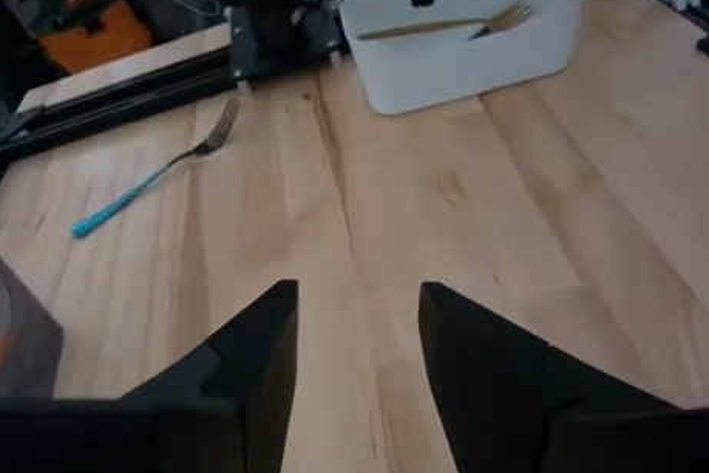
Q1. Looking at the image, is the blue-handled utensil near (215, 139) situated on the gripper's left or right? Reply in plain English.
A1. Compared with the jaws, the blue-handled utensil near (215, 139) is off to the left.

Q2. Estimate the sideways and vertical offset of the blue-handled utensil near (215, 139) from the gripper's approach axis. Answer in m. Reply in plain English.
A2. To center the blue-handled utensil near (215, 139) on the tool axis, the gripper moves 0.121 m to the left and 0.039 m down.

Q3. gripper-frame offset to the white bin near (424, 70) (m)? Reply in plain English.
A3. The hand-frame displacement from the fingertips to the white bin near (424, 70) is 0.074 m to the right, 0.032 m up and 0.346 m forward.

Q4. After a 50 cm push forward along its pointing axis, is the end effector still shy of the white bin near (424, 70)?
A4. No.

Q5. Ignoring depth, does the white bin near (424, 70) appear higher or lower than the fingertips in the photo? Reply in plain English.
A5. The white bin near (424, 70) is higher in the photo.

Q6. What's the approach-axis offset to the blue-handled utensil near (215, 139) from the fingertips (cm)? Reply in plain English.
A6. For the fingertips to be even with the blue-handled utensil near (215, 139), the arm must advance 41.0 cm.

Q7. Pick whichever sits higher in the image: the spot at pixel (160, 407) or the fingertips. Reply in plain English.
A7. The fingertips are higher in the image.

